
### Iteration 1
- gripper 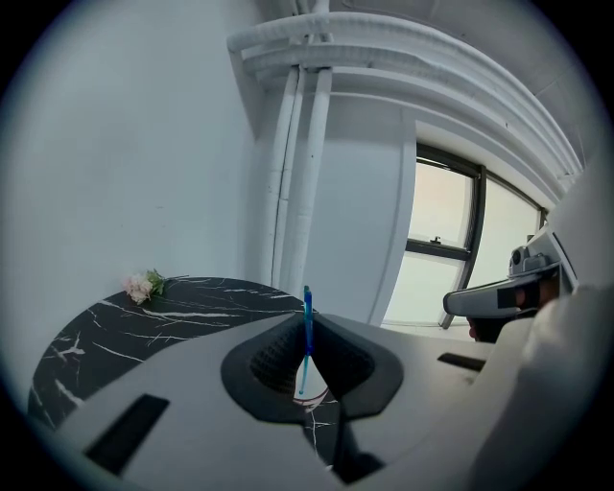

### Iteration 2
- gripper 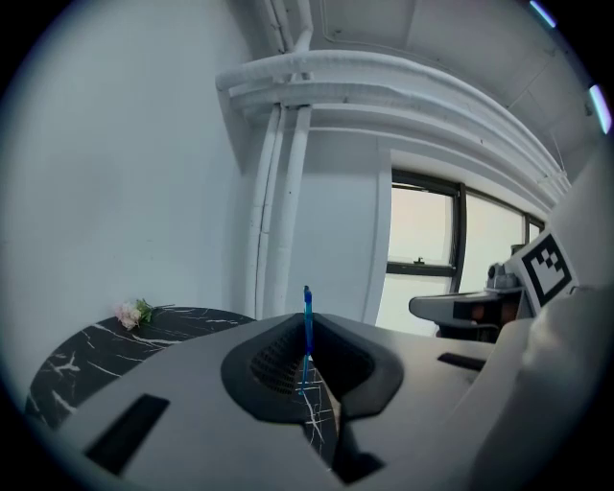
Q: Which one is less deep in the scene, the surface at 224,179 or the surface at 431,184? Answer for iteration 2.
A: The surface at 224,179.
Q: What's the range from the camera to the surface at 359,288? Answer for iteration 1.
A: 1021 millimetres.
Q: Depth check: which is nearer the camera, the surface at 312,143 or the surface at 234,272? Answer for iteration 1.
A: The surface at 312,143.
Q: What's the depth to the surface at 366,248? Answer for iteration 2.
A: 978 millimetres.
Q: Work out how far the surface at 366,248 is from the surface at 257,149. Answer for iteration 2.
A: 1206 millimetres.
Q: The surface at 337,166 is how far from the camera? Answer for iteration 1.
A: 905 millimetres.
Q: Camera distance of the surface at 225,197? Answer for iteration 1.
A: 832 millimetres.
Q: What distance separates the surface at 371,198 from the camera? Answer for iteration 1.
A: 897 millimetres.
